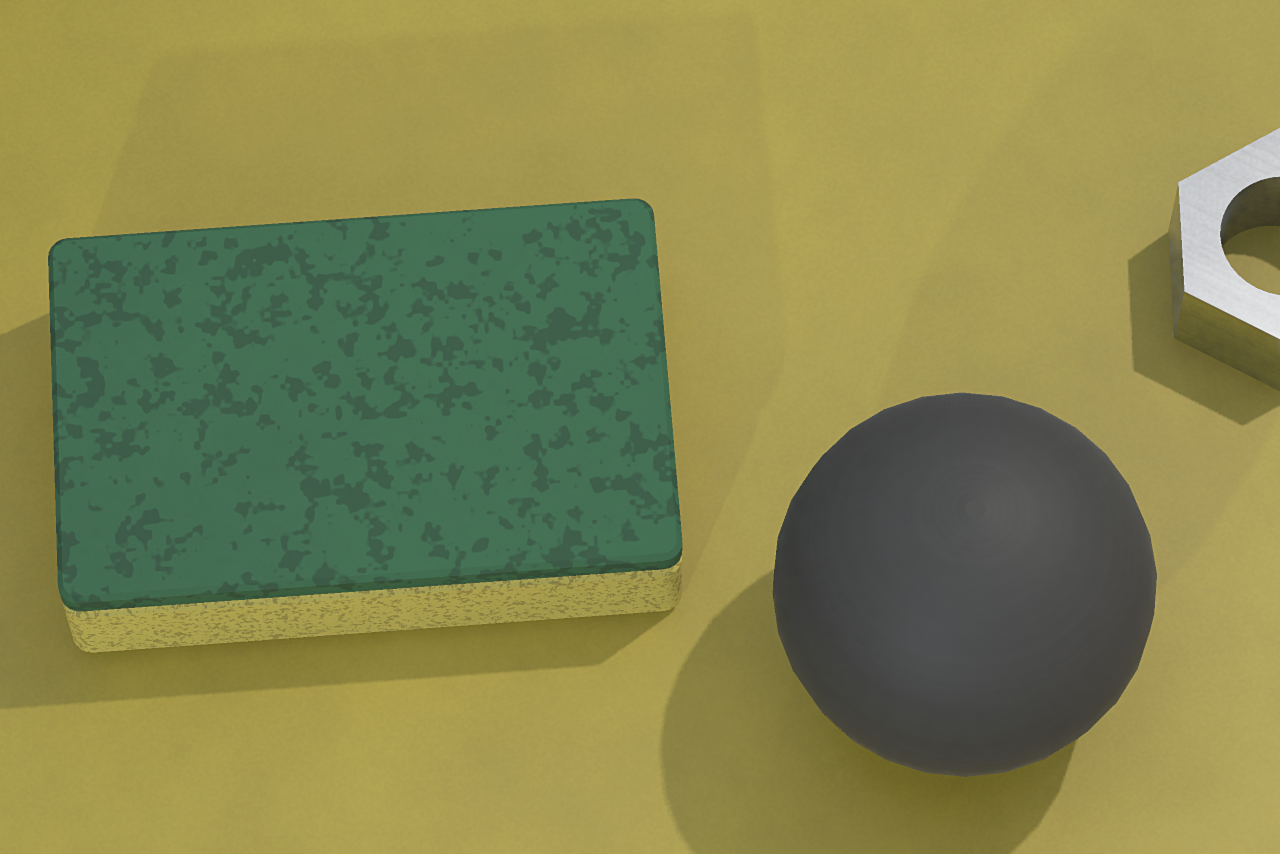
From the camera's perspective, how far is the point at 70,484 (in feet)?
2.831

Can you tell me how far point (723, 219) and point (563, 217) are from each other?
4.2 cm

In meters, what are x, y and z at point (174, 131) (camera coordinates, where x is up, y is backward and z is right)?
(0.056, -0.922, -0.088)

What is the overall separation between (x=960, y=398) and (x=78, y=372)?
0.159 meters

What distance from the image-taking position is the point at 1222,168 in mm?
895

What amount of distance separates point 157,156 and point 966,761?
0.202 metres

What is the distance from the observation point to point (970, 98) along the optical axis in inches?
36.37

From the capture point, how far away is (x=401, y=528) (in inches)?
33.83

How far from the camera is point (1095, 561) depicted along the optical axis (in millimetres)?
821

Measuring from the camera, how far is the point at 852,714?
83.2 centimetres

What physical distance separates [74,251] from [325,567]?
0.256ft

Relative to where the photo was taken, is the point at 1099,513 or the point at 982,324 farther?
the point at 982,324

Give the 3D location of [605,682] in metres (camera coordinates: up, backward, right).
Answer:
(-0.046, -0.876, -0.006)

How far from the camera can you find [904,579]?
32.13 inches

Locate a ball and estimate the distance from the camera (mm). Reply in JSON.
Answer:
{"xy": [964, 584], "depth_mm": 814}

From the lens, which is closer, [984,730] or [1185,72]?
[984,730]

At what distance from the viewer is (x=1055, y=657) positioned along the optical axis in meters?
0.819
